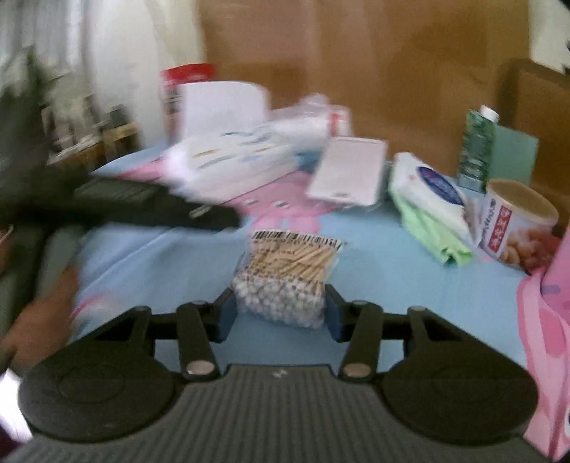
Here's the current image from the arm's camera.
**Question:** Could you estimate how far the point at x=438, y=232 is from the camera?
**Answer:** 198 mm

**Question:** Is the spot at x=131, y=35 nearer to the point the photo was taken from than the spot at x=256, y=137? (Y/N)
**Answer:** N

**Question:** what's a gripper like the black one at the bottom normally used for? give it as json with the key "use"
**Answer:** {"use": "grabbing and holding objects"}

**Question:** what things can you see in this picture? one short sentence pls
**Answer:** a black gripper, a crinkly brown and white packet, a blue tabletop, a flat white item, a white and green packet, a round tan container and some blurry clutter.

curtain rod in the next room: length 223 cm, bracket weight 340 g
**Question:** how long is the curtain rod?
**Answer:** 223 cm

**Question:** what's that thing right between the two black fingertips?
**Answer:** a crinkly brown and white packet

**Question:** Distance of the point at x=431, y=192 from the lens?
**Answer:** 219 mm

